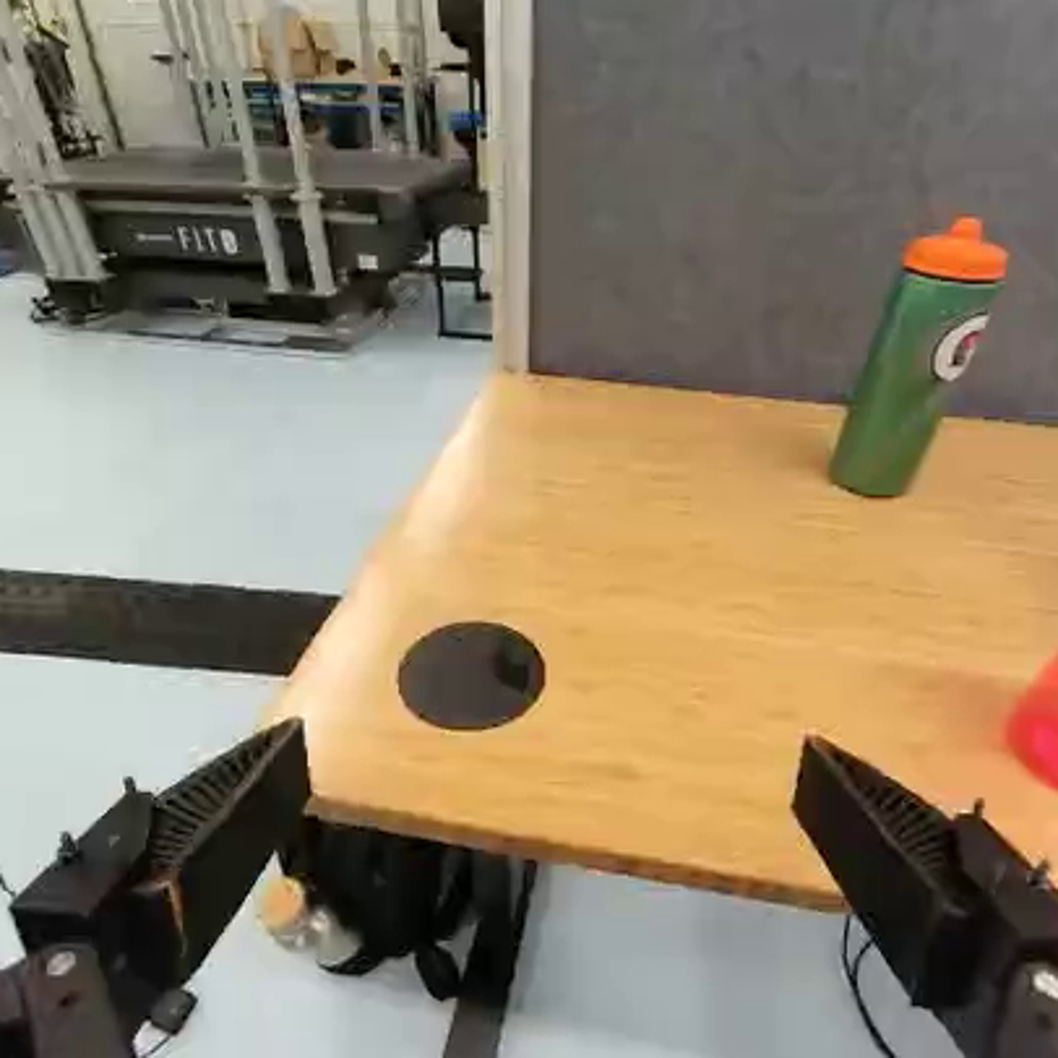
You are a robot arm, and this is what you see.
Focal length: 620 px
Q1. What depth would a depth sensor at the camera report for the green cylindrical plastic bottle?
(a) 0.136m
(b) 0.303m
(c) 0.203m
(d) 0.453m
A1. d

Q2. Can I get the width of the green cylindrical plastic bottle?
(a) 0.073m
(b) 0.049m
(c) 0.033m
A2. a

